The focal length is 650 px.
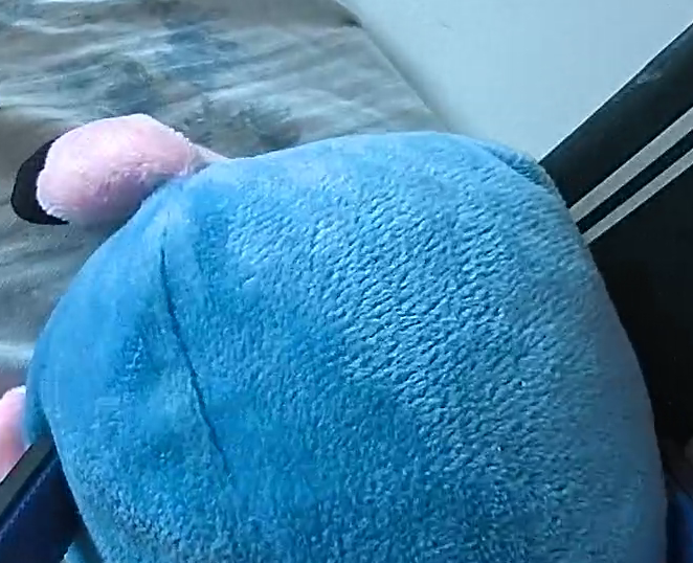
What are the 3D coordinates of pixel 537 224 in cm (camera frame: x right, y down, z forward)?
(2.6, -0.8, 8.5)

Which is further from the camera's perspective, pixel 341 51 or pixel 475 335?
pixel 341 51

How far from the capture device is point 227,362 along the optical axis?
0.074 m

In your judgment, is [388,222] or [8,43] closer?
[388,222]

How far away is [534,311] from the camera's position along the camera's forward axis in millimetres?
76

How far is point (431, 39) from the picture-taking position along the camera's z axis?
26.6 cm

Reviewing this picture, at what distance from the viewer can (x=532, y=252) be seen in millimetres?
81

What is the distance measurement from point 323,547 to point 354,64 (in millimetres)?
219

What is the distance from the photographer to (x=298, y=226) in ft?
0.256

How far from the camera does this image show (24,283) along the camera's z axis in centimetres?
13.9

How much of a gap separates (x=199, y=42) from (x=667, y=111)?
16.7cm

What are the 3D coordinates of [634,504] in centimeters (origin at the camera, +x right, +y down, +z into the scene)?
(3.8, 3.0, 7.6)

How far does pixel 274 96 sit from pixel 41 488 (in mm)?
162

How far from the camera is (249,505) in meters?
0.070

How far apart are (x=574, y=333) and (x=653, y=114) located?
0.045 meters

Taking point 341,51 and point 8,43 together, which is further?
point 341,51

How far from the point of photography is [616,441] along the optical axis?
0.250 feet

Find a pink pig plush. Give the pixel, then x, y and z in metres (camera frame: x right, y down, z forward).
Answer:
(350, 438), at (0.000, 0.017, 0.070)
